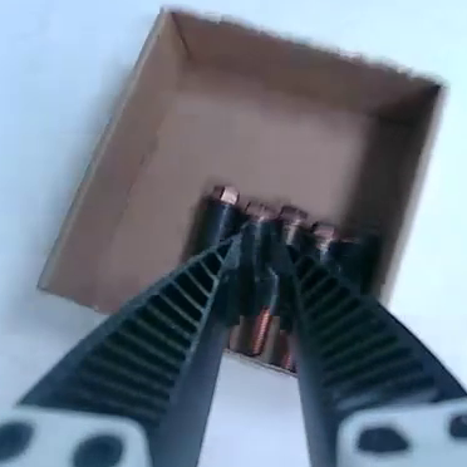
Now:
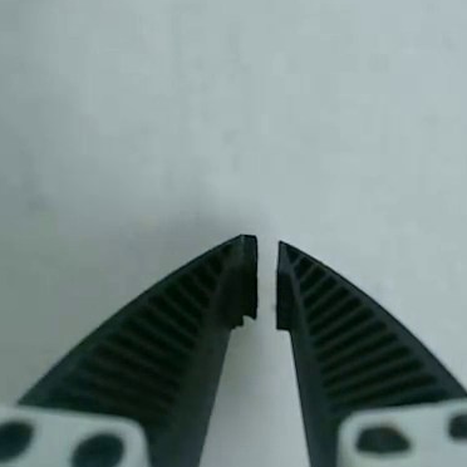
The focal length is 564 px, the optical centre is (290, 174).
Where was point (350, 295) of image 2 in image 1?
on the gripper
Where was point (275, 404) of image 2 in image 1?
out of view
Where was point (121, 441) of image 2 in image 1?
on the gripper
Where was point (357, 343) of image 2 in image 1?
on the gripper
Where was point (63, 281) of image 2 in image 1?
out of view
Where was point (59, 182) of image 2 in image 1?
out of view
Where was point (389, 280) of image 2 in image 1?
out of view
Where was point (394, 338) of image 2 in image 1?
on the gripper
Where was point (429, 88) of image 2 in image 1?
out of view
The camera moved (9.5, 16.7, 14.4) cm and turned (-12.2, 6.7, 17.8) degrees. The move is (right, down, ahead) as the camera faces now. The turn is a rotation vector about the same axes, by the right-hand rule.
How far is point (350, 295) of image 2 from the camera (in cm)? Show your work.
Same point in image 1: it moves with the camera, so can't triangulate
Depth by eye ~ 10.6 cm
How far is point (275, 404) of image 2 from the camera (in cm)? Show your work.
Same point in image 1: out of view, so can't triangulate
Depth by eye ~ 13.2 cm
